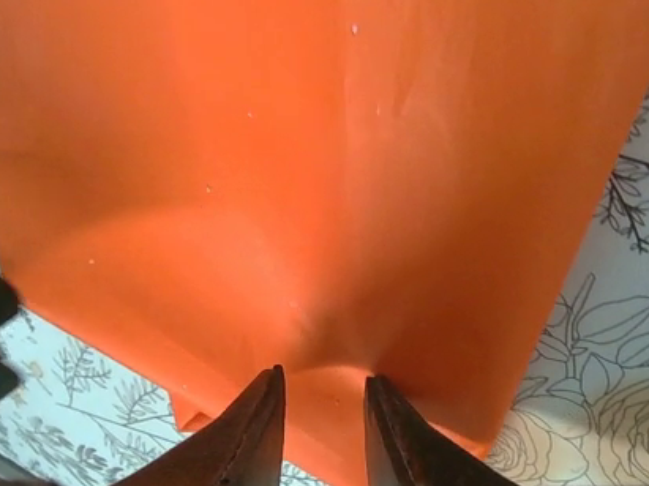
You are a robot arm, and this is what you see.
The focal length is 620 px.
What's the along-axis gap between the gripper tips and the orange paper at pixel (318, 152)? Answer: ~25 mm
